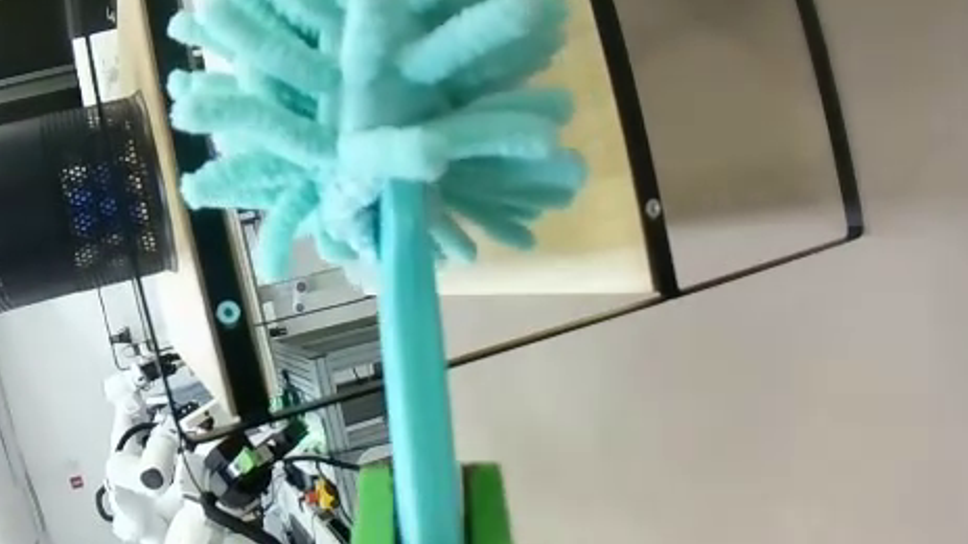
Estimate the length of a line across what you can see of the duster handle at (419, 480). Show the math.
Physical span ≈ 1.2 cm
Endpoints: (394, 482), (461, 477)
Span in the image = √((461 - 394)² + (482 - 477)²) = 67 px
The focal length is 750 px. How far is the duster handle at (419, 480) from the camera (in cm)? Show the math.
Distance from the camera = focal length × physical span / span in the image = 750 × 1.2 / 67 = 13.4 cm
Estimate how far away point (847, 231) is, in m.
0.368
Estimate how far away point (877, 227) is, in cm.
34.8
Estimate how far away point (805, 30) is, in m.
0.355
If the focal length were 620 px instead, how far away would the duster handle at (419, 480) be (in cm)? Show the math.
Distance from the camera = focal length × physical span / span in the image = 620 × 1.2 / 67 = 11.1 cm
